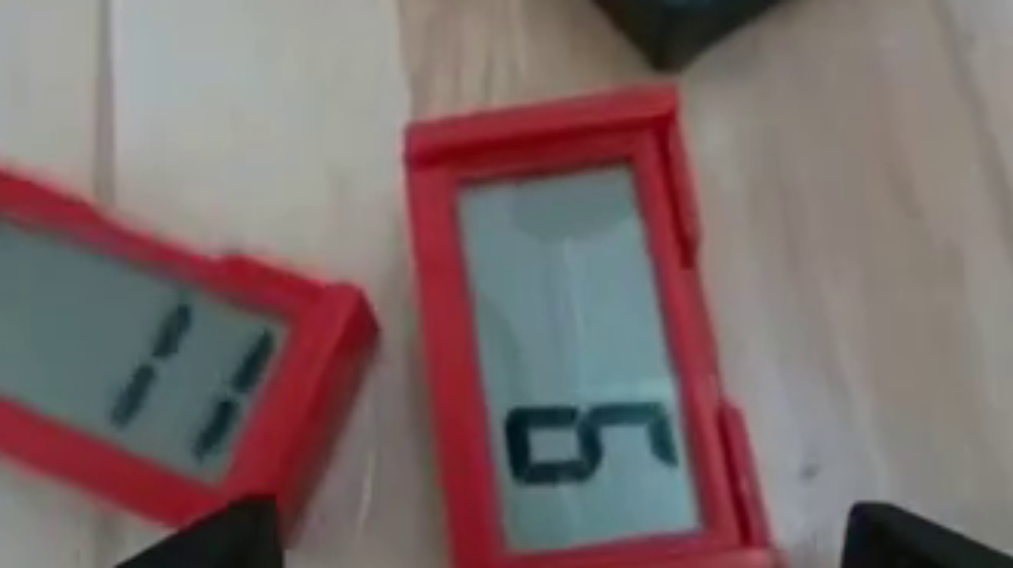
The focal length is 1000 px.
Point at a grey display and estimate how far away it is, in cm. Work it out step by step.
Position in the image: (115, 348)
Edge pixels: (63, 423), (130, 265)
Size in the image = √((130 - 63)² + (423 - 265)²) = 172 px
True size ≈ 2.2 cm
Depth = focal length · true size / size in the image = 1000 · 2.2 / 172 = 12.8 cm
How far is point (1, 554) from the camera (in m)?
0.13
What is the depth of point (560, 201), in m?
0.12
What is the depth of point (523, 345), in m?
0.12
